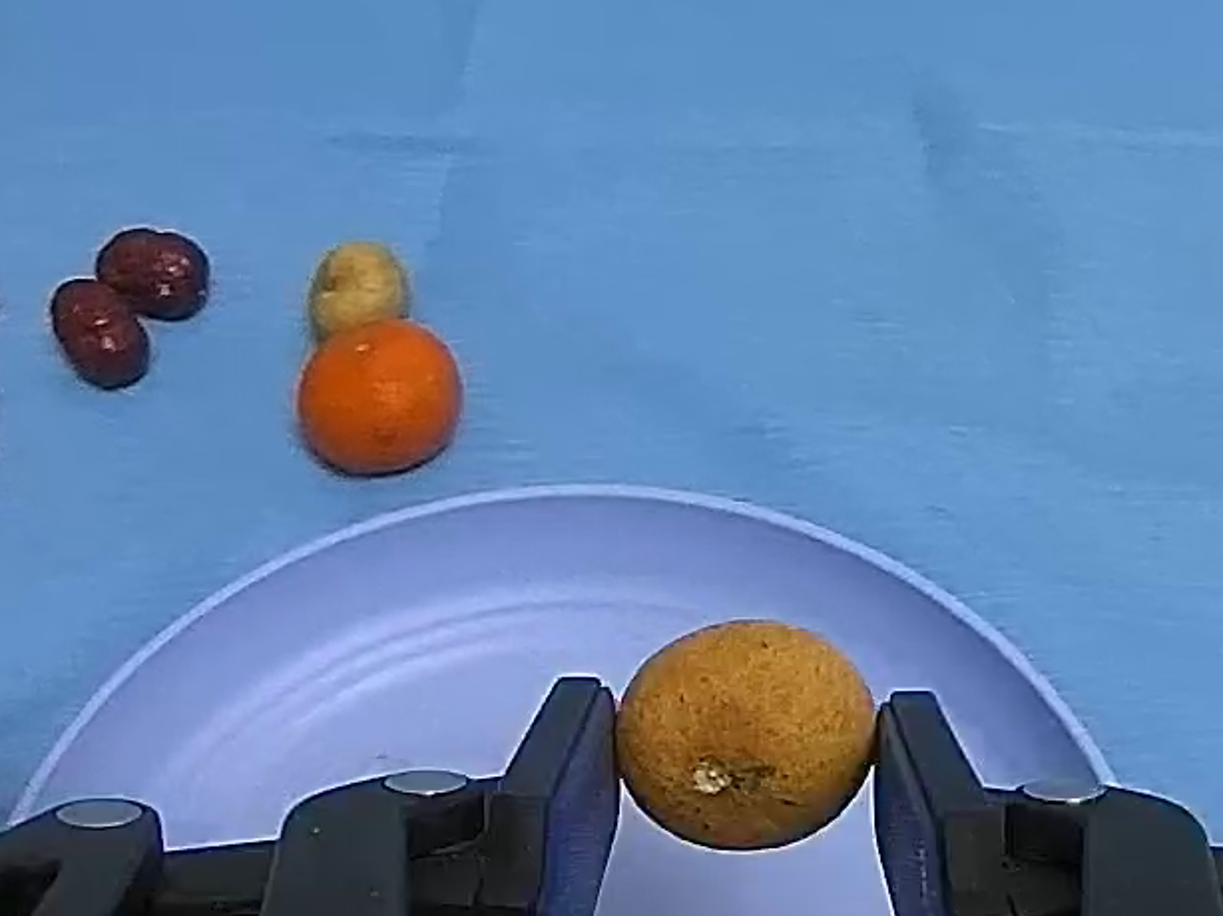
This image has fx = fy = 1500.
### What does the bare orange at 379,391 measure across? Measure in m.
0.04 meters

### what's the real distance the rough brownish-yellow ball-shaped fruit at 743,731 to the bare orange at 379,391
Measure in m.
0.21 meters

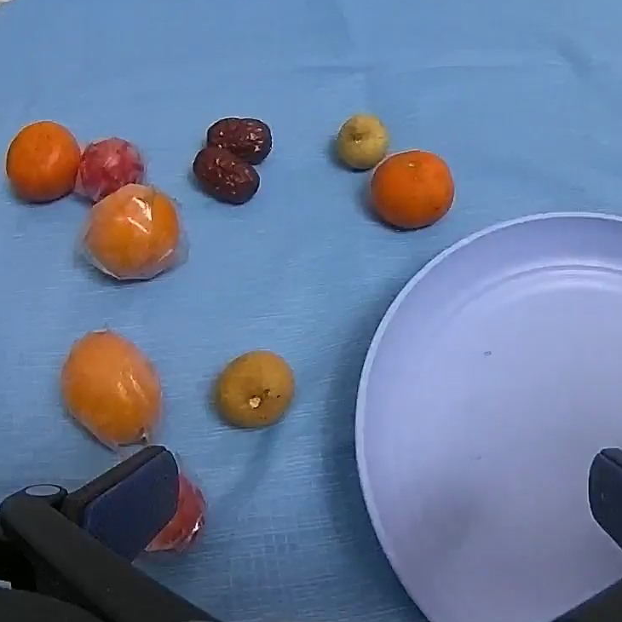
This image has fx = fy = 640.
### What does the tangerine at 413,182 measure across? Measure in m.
0.04 meters

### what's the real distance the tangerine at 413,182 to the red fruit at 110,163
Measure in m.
0.14 meters

